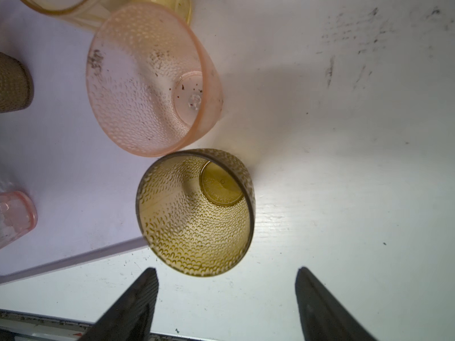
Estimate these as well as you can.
Input: Suppose the grainy peach tumbler @ (155, 89) were carried across to the other side of the gripper. Would the gripper then be to the right of it, as the camera sees it?
a. yes
b. no
Output: b
Input: The grainy peach tumbler @ (155, 89) lands on which side, right or left, if the image is flipped top-to-bottom?
a. left
b. right
Output: a
